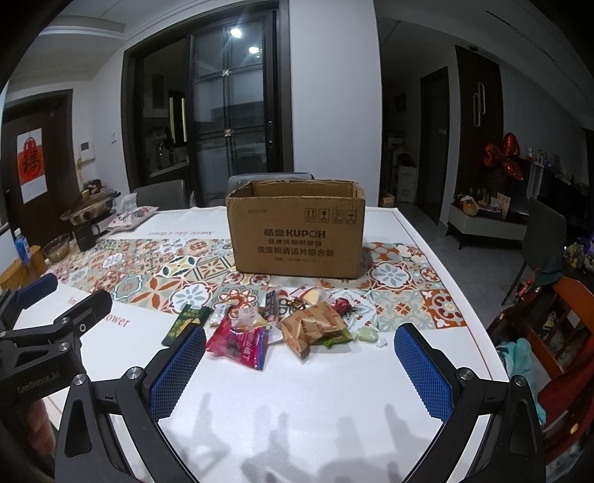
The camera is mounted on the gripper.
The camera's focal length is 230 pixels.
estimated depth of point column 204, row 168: 164.4 centimetres
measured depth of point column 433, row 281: 39.2 centimetres
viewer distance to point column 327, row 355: 27.0 centimetres
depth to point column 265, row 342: 27.7 centimetres
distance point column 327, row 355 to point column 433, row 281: 26.7 centimetres
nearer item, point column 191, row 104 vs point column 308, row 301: point column 308, row 301
